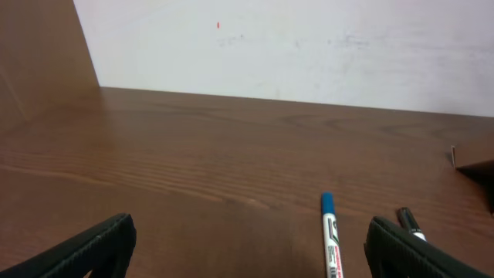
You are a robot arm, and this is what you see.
Which is nearer the gripper, the blue marker at (332, 242) or the black marker at (405, 216)?
blue marker
